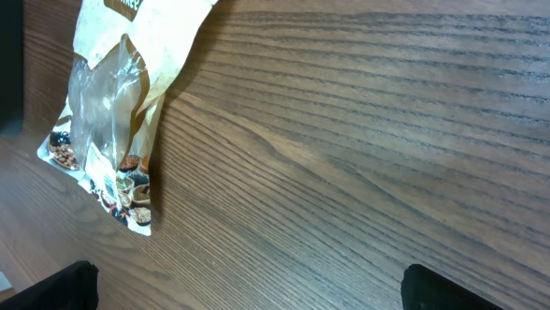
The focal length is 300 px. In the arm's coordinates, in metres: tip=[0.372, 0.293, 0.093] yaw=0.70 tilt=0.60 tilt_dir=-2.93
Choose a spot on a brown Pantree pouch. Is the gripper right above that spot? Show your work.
Brown Pantree pouch: at (134, 33)
Going straight down, the gripper lands at: (344, 203)
Offset right in the image ≈ -0.132 m
Offset up in the image ≈ 0.104 m
Image right, in the arm's axes = (cos(yaw), sin(yaw)) = (cos(0.70), sin(0.70)) = (0.765, 0.644)
Image up, in the arm's axes = (-sin(yaw), cos(yaw)) = (-0.644, 0.765)
Move = offset right × image right + offset up × image up = -0.132 × (0.765, 0.644) + 0.104 × (-0.644, 0.765) = (-0.168, -0.005) m
Goal = tip + move = (0.372, 0.293) + (-0.168, -0.005) = (0.204, 0.288) m
Length of the move = √((-0.168)² + (-0.005)²) = 0.168 m
Lined up (within 0.02 m)? 0.168 ≥ 0.02, so no
